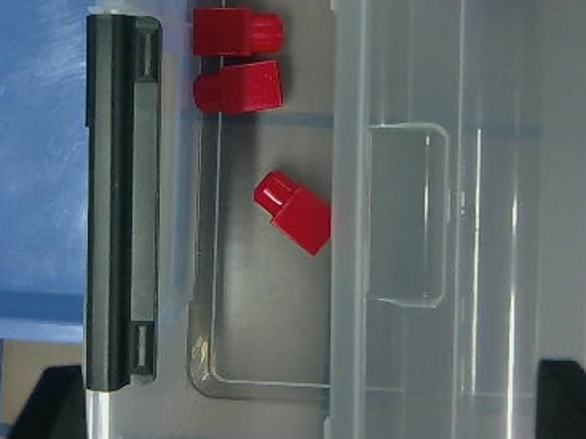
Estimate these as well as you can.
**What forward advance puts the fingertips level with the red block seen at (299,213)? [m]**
0.313 meters ahead.

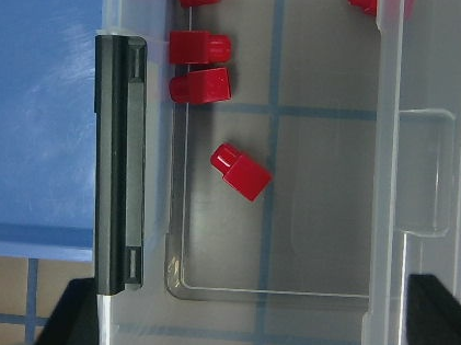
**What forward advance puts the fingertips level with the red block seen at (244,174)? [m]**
0.312 meters ahead.

